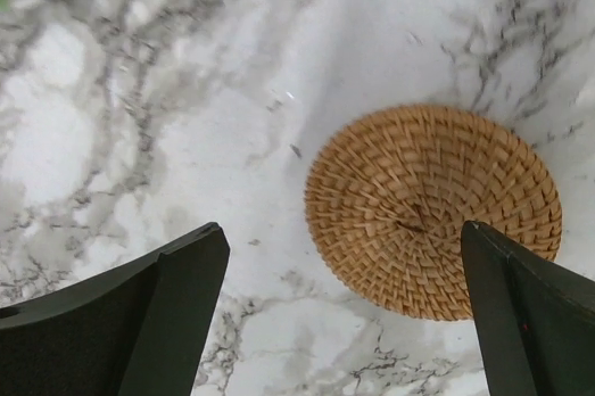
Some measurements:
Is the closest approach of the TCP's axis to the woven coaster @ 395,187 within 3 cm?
Yes
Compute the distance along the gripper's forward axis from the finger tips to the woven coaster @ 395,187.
22 mm.
